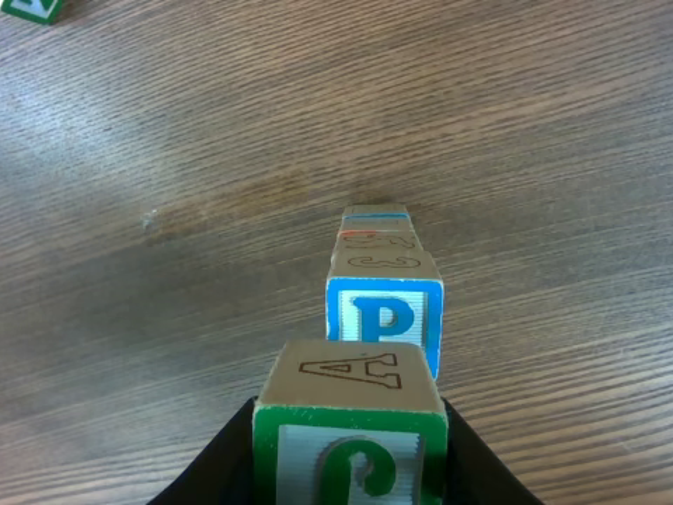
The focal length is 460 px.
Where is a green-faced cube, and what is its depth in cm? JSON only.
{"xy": [348, 414], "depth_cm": 7.3}
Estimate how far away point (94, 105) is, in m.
0.226
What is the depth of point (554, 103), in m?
0.214
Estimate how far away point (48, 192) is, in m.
0.238
